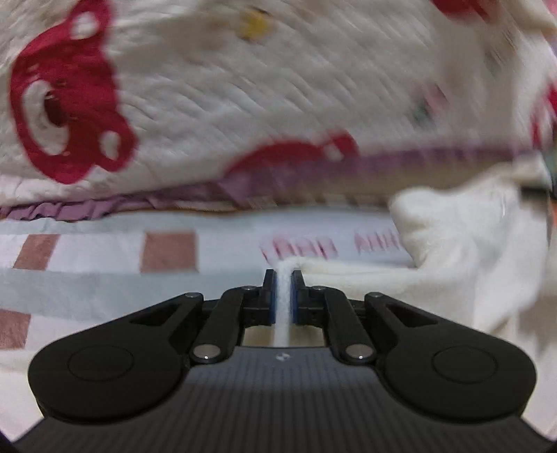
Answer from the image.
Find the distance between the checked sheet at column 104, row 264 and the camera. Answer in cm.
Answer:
24.4 cm
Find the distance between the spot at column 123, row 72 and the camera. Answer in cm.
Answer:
22.6 cm
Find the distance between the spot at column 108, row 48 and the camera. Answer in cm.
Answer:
20.1 cm
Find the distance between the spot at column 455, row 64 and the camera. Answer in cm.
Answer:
30.3 cm
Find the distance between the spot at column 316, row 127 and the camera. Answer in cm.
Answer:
33.7 cm
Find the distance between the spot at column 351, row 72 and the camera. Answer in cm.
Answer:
29.6 cm
